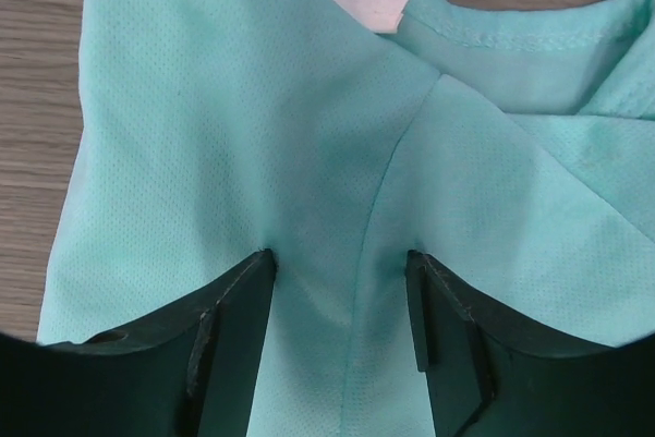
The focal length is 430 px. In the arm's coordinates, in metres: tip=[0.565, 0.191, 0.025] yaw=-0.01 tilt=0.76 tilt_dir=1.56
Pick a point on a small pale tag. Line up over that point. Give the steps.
Small pale tag: at (377, 4)
Going straight down, the gripper lands at: (338, 262)
Offset right in the image: about 0.012 m
Offset up in the image: about 0.085 m
Image right, in the arm's axes = (cos(yaw), sin(yaw)) = (cos(-0.01), sin(-0.01)) = (1.000, -0.010)
Image up, in the arm's axes = (-sin(yaw), cos(yaw)) = (0.010, 1.000)
Move = offset right * image right + offset up * image up = 0.012 * (1.000, -0.010) + 0.085 * (0.010, 1.000) = (0.013, 0.085) m
Goal = tip + move = (0.565, 0.191) + (0.013, 0.085) = (0.578, 0.276) m
Distance to move = sqrt(0.013^2 + 0.085^2) = 0.086 m
Already lined up (within 0.02 m)? 0.086 >= 0.02, so no
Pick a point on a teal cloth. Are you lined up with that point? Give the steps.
Teal cloth: at (512, 145)
Going straight down, the gripper lands at: (338, 262)
Offset right in the image: about 0.059 m
Offset up in the image: about 0.041 m
Image right, in the arm's axes = (cos(yaw), sin(yaw)) = (cos(-0.01), sin(-0.01)) = (1.000, -0.010)
Image up, in the arm's axes = (-sin(yaw), cos(yaw)) = (0.010, 1.000)
Move = offset right * image right + offset up * image up = 0.059 * (1.000, -0.010) + 0.041 * (0.010, 1.000) = (0.059, 0.040) m
Goal = tip + move = (0.565, 0.191) + (0.059, 0.040) = (0.624, 0.231) m
Distance to move = sqrt(0.059^2 + 0.040^2) = 0.071 m
Lined up (within 0.02 m)? 0.071 >= 0.02, so no
